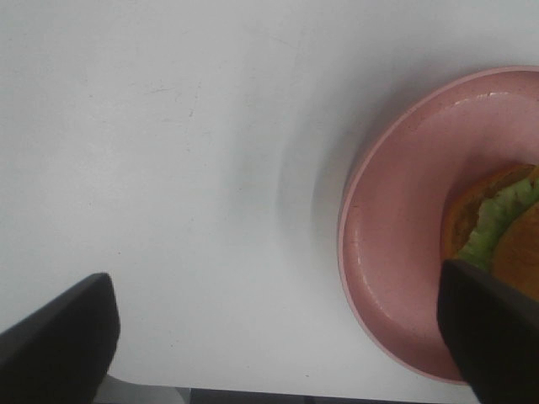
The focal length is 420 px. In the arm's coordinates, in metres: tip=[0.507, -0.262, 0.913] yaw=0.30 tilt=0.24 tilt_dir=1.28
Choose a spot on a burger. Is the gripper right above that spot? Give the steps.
Burger: at (497, 219)
Going straight down, the gripper lands at: (233, 195)
Error right in the image ≈ 0.142 m
Error up in the image ≈ -0.005 m
Image right, in the arm's axes = (cos(yaw), sin(yaw)) = (cos(0.30), sin(0.30)) = (0.955, 0.296)
Image up, in the arm's axes = (-sin(yaw), cos(yaw)) = (-0.296, 0.955)
Move = error right · image right + error up · image up = 0.142 · (0.955, 0.296) + (-0.005) · (-0.296, 0.955) = (0.137, 0.037) m
New position = tip + move = (0.507, -0.262) + (0.137, 0.037) = (0.644, -0.225) m
Length of the move = √(0.137² + 0.037²) = 0.142 m
Lined up (within 0.02 m)? 0.142 ≥ 0.02, so no
